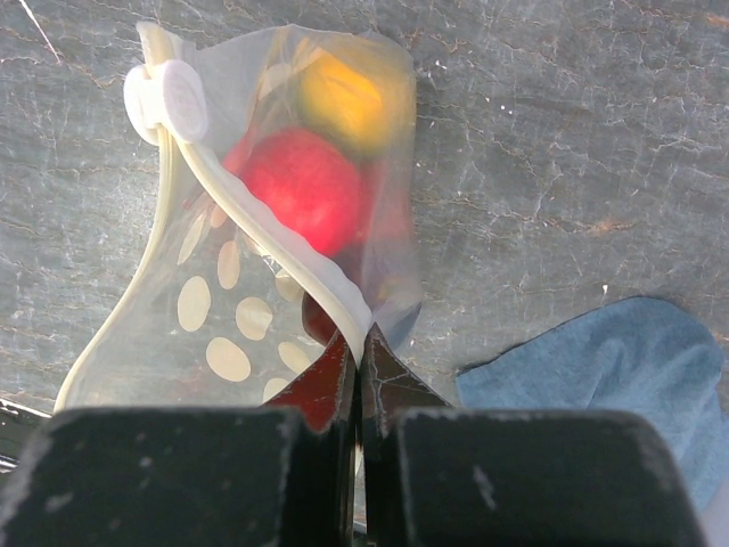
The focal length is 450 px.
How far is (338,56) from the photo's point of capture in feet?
1.040

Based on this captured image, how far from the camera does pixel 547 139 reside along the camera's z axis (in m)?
0.352

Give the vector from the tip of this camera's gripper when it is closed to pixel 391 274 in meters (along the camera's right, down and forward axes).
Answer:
(0.024, -0.018, 0.220)

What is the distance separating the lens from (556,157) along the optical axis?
35.7cm

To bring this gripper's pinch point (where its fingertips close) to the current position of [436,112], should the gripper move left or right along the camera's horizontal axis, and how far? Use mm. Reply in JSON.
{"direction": "right", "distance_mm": 58}

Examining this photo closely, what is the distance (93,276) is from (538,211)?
0.371 m

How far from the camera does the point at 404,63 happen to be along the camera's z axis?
0.328 meters

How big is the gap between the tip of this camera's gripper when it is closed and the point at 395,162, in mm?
224

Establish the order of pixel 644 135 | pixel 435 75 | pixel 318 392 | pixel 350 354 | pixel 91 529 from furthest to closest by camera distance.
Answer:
pixel 644 135, pixel 435 75, pixel 350 354, pixel 318 392, pixel 91 529

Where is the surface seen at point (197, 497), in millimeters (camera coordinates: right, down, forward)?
(-12, 15, 31)

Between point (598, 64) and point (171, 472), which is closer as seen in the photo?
point (171, 472)

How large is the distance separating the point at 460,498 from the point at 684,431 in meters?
0.480

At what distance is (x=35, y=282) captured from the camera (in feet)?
1.184

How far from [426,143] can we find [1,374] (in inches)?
16.26

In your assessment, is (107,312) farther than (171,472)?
Yes

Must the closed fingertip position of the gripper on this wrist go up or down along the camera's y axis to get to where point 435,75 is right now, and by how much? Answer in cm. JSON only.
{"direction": "up", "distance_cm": 16.6}

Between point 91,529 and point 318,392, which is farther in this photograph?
point 318,392

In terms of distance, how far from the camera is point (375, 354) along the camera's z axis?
11.1 cm

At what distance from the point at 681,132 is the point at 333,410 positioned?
408mm

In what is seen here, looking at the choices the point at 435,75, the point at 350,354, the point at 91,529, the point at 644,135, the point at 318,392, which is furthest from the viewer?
the point at 644,135

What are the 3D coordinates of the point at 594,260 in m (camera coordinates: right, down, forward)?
(0.200, -0.013, 0.386)

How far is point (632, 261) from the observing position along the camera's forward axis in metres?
0.388

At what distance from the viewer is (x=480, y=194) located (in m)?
0.362

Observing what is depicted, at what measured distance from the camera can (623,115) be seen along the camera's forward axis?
0.350 metres

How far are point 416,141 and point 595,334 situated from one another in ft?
0.764

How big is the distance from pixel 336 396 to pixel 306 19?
0.311 meters

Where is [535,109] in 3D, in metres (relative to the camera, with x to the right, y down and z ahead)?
(0.134, -0.128, 0.344)
